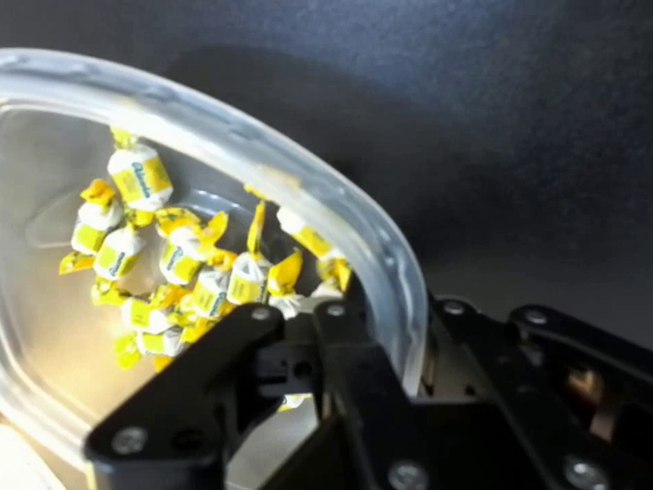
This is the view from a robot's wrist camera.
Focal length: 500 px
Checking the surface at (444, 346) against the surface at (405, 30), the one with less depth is the surface at (444, 346).
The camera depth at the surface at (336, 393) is 9 centimeters.
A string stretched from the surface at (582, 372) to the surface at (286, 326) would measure 7 centimeters.
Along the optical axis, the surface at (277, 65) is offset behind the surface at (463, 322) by 5 centimeters.
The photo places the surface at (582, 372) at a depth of 12 centimeters.
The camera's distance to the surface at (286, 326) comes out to 13 centimeters.
